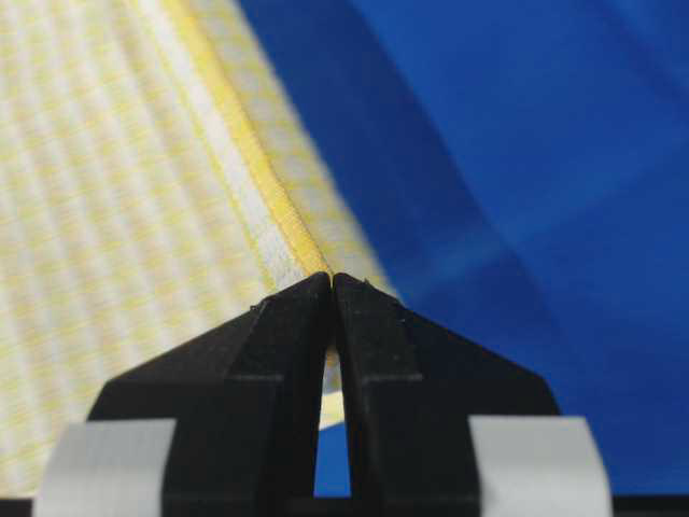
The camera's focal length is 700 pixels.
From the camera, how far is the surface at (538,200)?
The depth of the surface at (538,200) is 251 mm.

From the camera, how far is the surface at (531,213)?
The depth of the surface at (531,213) is 250 mm.

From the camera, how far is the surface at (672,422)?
The depth of the surface at (672,422) is 221 mm.

